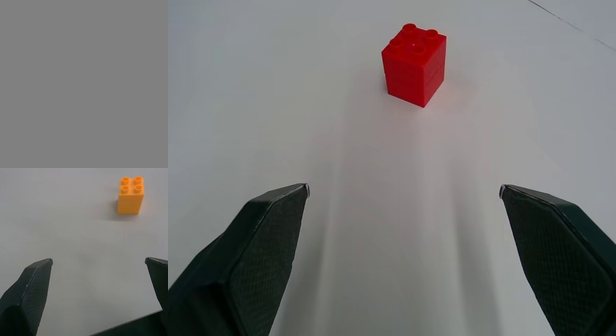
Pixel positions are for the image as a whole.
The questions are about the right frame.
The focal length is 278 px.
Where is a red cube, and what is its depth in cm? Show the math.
Pixel: (414, 63)
Endpoints: (399, 98), (426, 30)
Apparent size = √((426 - 399)² + (98 - 30)²) = 73 px
True size ≈ 4.8 cm
Distance = focal length × true size / apparent size = 278 × 4.8 / 73 = 18.3 cm
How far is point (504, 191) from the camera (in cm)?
10.0
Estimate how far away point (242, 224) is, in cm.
6.6
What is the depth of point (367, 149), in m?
0.19
